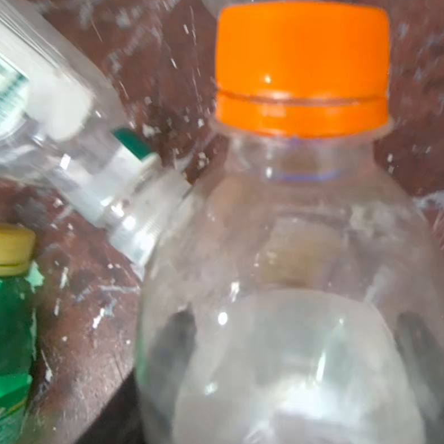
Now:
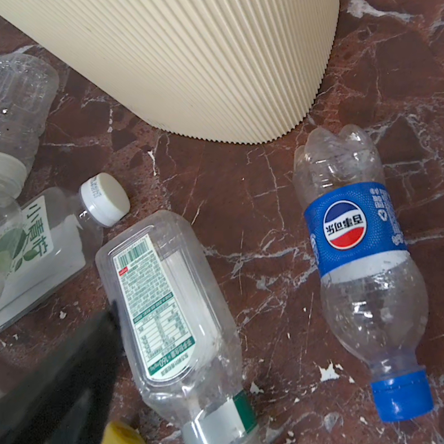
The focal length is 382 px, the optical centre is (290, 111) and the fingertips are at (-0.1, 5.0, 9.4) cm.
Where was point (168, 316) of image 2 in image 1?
out of view
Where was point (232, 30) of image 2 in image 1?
out of view
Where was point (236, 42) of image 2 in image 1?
out of view
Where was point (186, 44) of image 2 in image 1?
out of view
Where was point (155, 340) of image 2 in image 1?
out of view
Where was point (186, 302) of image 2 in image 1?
out of view
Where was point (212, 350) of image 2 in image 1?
[58, 81]
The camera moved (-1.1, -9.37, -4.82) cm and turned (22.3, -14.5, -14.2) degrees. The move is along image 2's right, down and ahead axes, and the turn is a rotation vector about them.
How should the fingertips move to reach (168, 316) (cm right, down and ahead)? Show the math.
Same point in image 1: out of view, so can't triangulate
Depth ≈ 22.6 cm
Right of the camera ≈ -7.2 cm
Down from the camera ≈ 11.3 cm
From the fingertips = (right, down, depth) - fingertips = (-7.2, 11.3, 22.6) - (-0.1, 5.0, 9.4) = (-7.1, 6.3, 13.2) cm
Between the fingers? no
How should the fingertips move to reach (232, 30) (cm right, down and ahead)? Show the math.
Same point in image 1: out of view, so can't triangulate
Depth ≈ 22.0 cm
Right of the camera ≈ -3.3 cm
Down from the camera ≈ -4.4 cm
From the fingertips = (right, down, depth) - fingertips = (-3.3, -4.4, 22.0) - (-0.1, 5.0, 9.4) = (-3.2, -9.4, 12.6) cm
Between the fingers? no
